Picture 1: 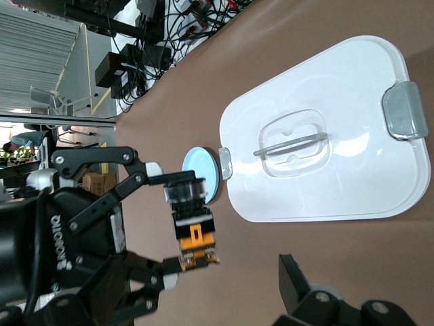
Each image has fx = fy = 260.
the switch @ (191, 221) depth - 19.1 cm.
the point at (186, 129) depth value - 89.9 cm.
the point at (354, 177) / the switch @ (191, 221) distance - 24.9 cm.
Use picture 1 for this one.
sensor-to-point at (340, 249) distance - 51.1 cm.
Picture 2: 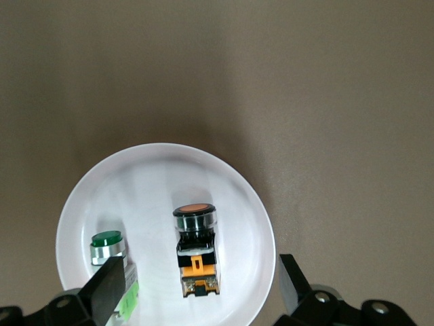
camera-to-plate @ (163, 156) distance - 22.2 cm.
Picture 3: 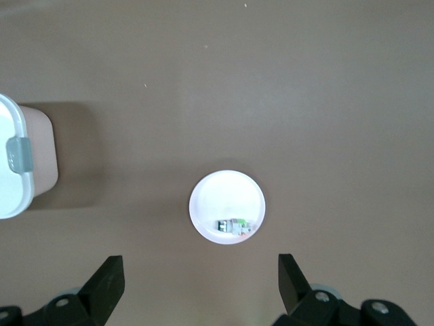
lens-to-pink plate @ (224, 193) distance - 64.6 cm.
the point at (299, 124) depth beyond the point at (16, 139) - 16.0 cm.
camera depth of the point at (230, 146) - 63.5 cm.
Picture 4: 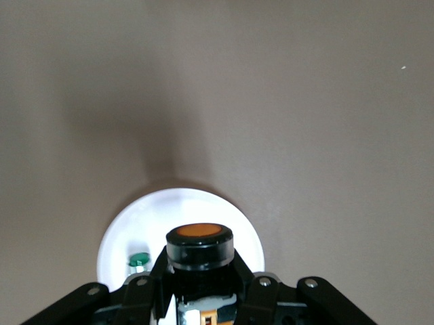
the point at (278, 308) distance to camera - 10.3 cm.
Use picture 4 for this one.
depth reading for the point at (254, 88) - 30.0 cm.
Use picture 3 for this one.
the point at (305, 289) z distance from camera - 11.4 cm.
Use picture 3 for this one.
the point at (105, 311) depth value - 12.6 cm.
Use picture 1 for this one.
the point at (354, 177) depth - 34.0 cm.
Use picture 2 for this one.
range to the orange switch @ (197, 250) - 19.7 cm.
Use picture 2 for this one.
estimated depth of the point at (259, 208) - 21.4 cm.
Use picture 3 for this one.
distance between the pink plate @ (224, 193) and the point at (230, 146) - 11.9 cm.
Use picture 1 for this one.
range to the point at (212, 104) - 78.4 cm.
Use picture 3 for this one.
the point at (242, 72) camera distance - 61.3 cm.
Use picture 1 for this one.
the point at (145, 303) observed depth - 20.8 cm.
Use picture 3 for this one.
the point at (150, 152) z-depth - 63.4 cm.
